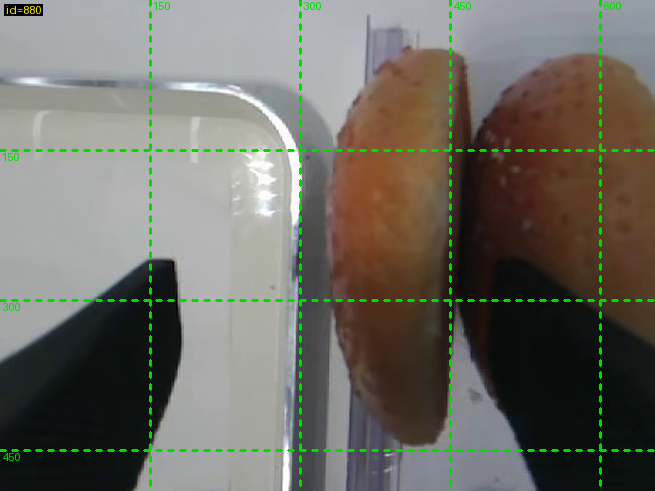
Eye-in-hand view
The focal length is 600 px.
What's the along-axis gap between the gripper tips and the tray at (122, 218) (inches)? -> 4.0 inches
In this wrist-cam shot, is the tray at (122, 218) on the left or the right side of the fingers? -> left
